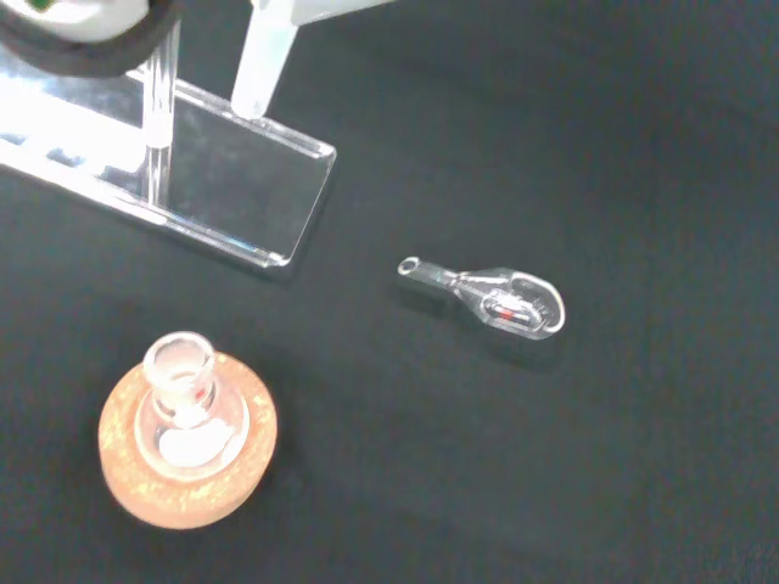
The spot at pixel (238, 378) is 1.1 inches above the table.
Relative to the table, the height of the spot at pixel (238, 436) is 1.2 inches.
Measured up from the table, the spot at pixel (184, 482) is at 1.1 inches.
